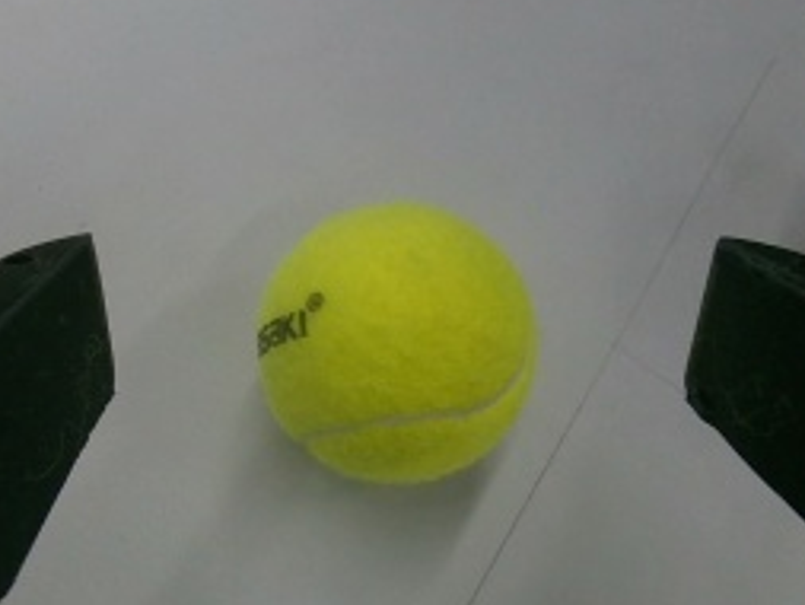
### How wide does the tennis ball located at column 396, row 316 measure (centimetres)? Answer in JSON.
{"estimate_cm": 6.1}

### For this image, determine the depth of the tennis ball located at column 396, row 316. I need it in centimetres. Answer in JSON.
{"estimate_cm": 13.6}

